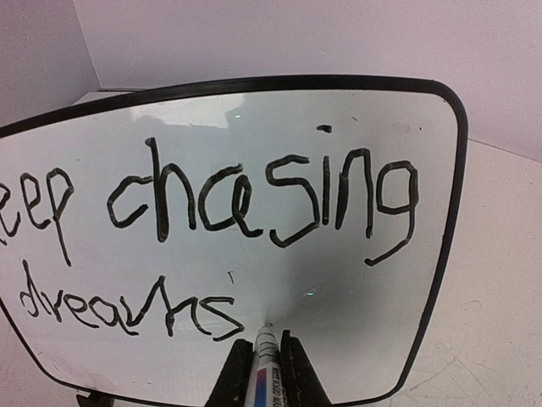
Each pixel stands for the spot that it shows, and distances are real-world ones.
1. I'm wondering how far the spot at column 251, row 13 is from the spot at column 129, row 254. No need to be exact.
roughly 19 inches
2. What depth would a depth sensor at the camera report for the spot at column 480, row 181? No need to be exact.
roughly 14 inches
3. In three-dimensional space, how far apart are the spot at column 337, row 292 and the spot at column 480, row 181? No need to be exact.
roughly 14 inches
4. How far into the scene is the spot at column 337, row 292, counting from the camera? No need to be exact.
roughly 5 inches
